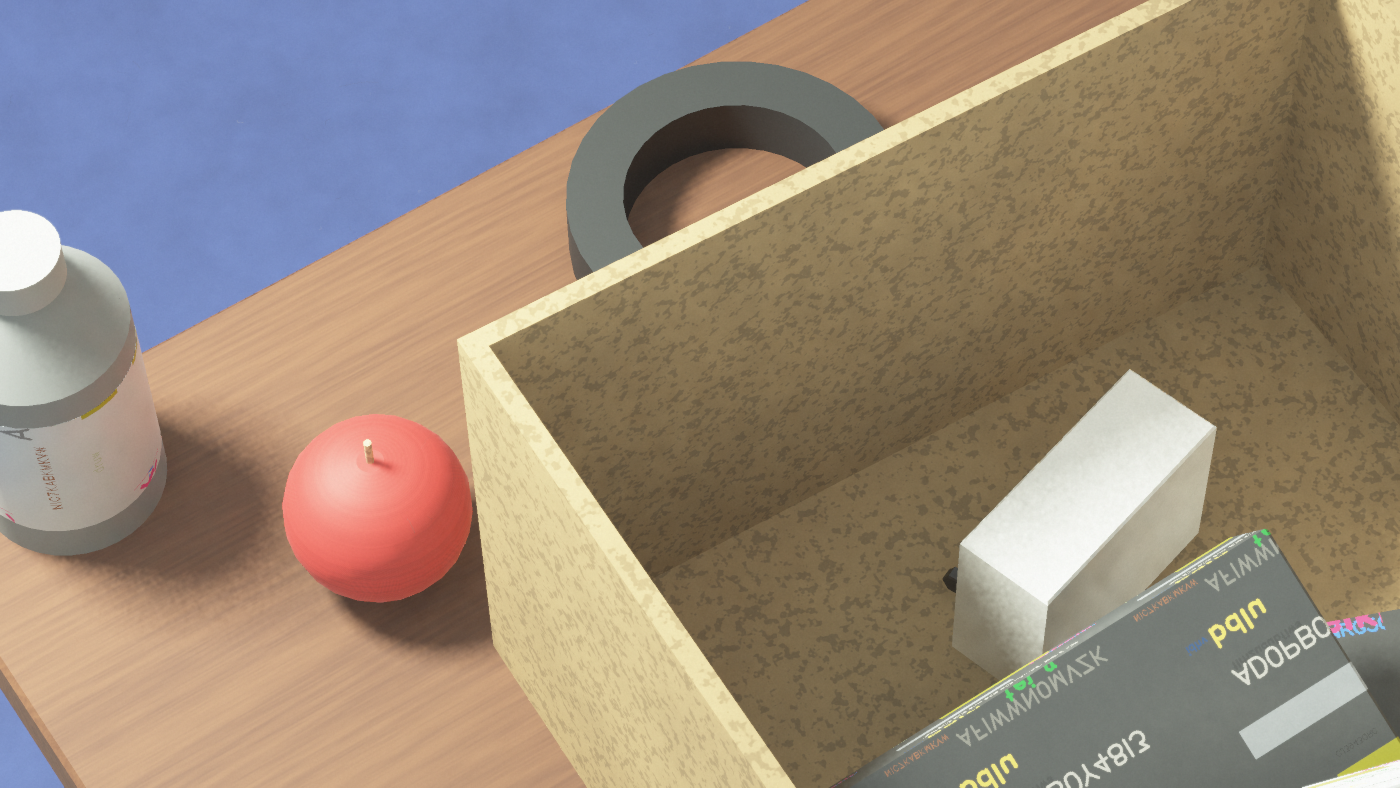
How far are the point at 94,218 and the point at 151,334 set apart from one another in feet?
0.331

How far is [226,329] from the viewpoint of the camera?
1.282 meters

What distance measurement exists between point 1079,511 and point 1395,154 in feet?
0.482

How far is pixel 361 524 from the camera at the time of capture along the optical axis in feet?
3.871

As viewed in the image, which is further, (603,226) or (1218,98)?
(603,226)

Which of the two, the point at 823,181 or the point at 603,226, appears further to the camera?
the point at 603,226

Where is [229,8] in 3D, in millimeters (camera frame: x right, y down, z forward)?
(-313, -256, 2538)

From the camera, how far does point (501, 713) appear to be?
1198 mm

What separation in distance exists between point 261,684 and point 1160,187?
0.325 m

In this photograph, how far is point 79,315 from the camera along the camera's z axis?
3.810 feet

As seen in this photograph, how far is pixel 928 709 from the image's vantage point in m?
1.193

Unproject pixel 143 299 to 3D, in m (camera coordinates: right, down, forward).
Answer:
(-0.351, -0.060, 2.405)

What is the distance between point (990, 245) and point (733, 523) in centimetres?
12.6

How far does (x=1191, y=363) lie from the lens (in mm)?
1265

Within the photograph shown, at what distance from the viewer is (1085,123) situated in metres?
1.156

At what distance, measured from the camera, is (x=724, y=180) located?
1.314 metres

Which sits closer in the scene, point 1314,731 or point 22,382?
point 1314,731
